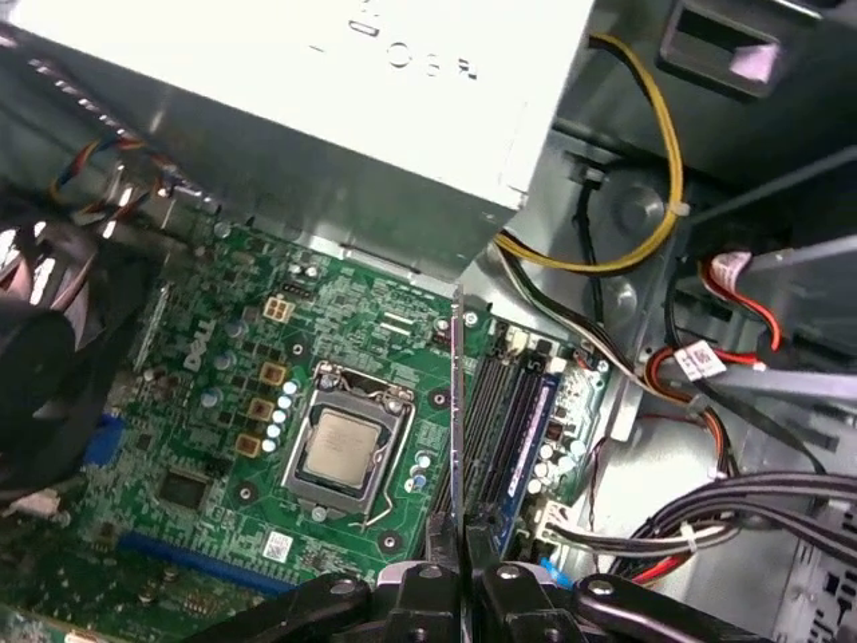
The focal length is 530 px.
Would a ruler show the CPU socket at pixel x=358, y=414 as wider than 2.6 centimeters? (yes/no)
yes
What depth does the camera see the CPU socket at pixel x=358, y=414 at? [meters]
roughly 0.26 meters
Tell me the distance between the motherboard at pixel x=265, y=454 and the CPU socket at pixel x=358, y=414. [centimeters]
roughly 5 centimeters
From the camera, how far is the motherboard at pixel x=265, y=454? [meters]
roughly 0.26 meters
